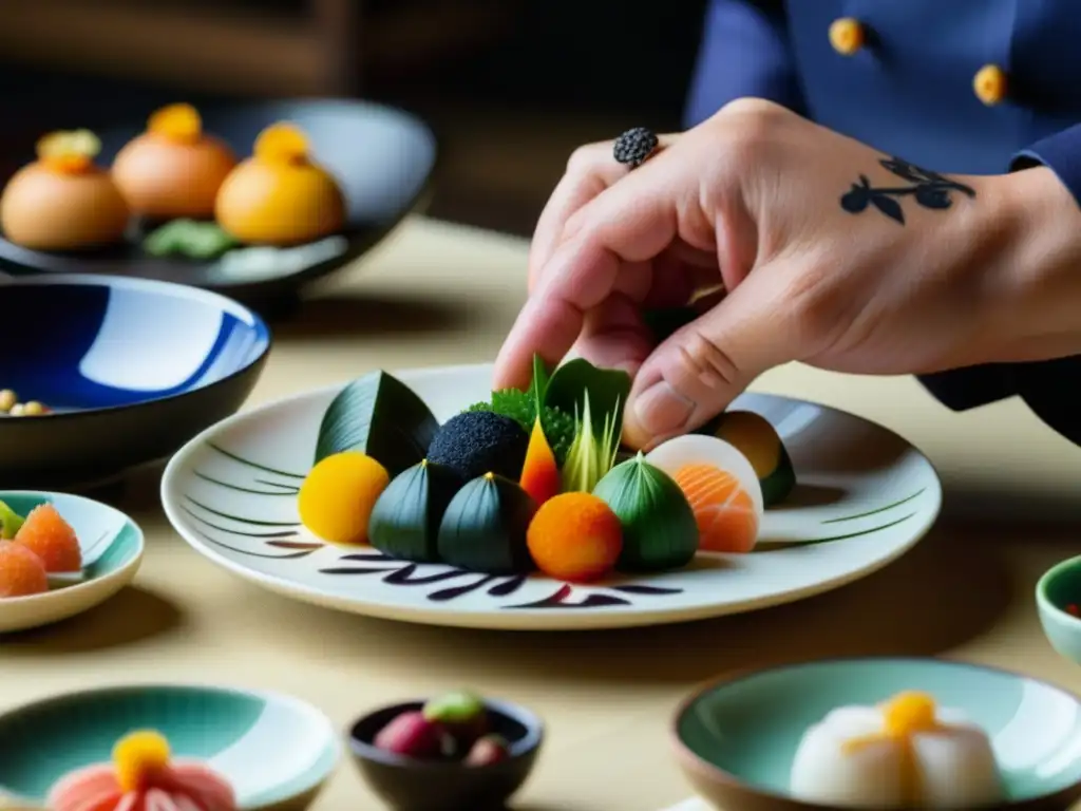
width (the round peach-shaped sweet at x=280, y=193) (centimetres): 5.6
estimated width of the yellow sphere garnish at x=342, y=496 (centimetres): 3.2
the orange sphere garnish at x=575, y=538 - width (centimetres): 3.0
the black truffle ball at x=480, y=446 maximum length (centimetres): 3.3
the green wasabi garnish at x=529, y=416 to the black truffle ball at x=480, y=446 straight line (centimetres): 4.2
